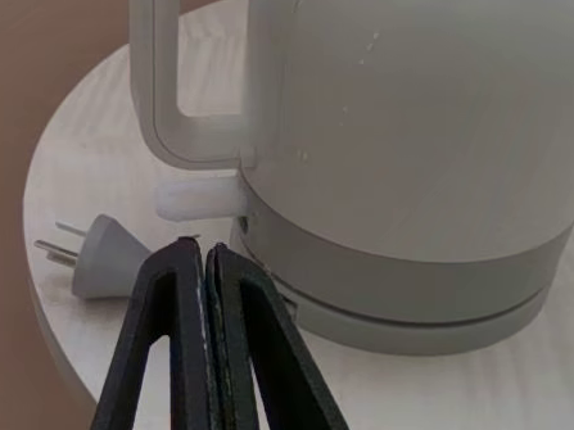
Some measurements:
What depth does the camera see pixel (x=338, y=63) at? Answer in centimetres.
29.8

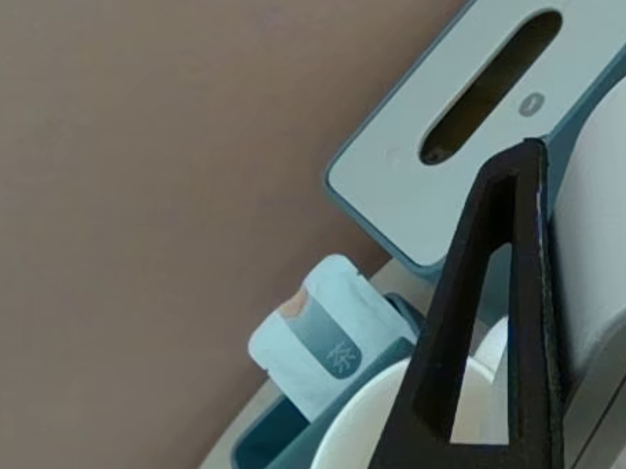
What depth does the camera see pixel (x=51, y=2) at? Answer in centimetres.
41.4

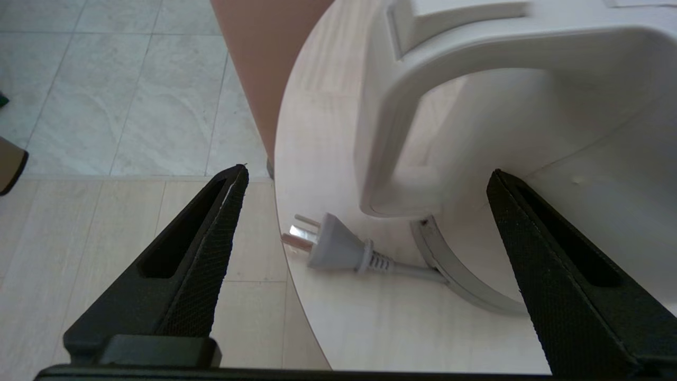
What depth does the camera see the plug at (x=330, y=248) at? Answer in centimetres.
21.4

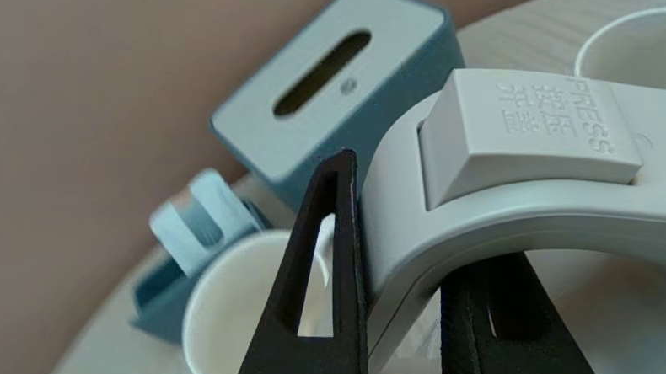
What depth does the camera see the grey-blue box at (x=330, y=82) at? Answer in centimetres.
39.8

